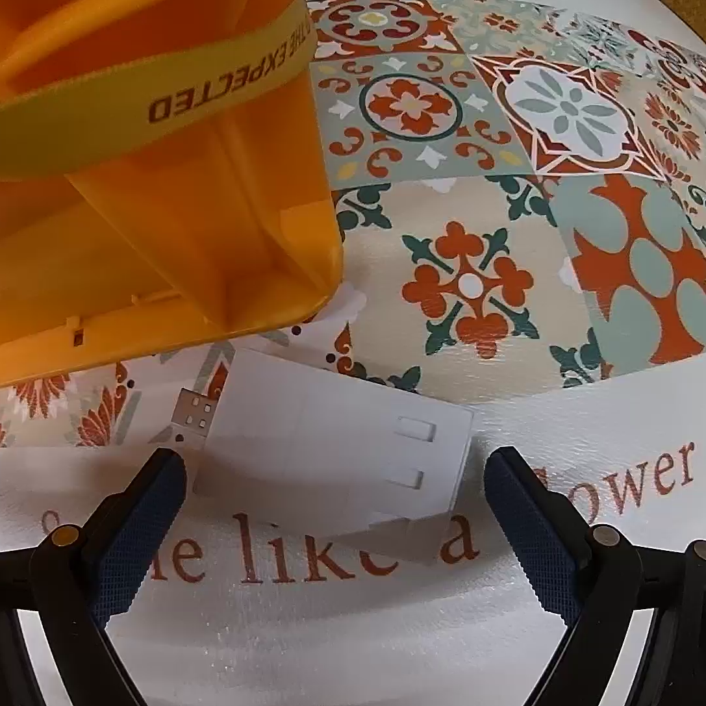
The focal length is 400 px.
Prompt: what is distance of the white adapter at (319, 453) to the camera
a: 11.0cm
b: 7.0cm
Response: a

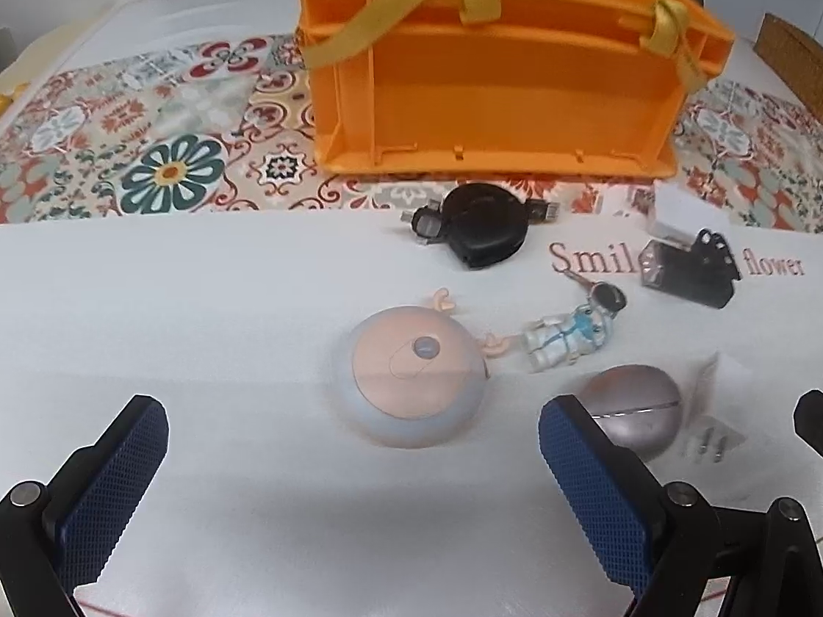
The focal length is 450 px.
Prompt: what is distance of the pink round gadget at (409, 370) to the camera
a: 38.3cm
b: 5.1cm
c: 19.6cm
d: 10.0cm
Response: c

